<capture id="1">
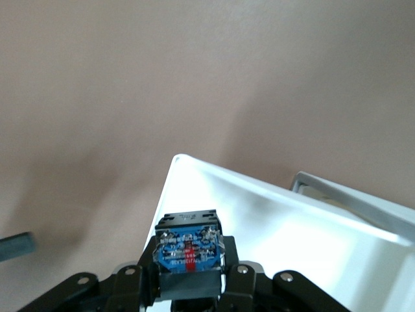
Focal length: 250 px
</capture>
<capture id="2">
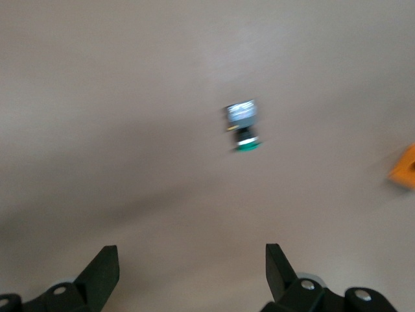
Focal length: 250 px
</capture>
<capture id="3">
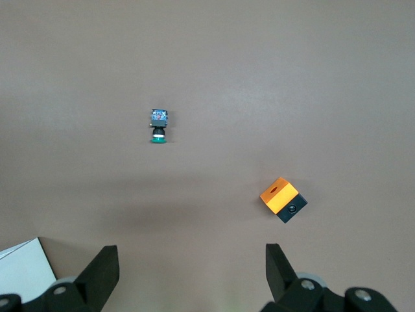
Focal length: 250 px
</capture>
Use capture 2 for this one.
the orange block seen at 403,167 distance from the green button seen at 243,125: 30.8 centimeters
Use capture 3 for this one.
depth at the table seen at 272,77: 60.8 centimeters
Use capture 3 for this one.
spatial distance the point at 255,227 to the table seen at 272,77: 37.9 centimeters
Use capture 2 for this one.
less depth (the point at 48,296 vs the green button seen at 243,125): The point at 48,296
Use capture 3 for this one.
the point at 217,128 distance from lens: 62.2 centimeters
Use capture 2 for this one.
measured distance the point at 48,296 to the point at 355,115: 48.9 centimeters
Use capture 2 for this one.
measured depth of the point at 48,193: 42.4 centimeters
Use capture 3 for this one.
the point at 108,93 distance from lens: 61.6 centimeters
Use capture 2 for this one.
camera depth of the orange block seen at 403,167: 45.0 centimeters
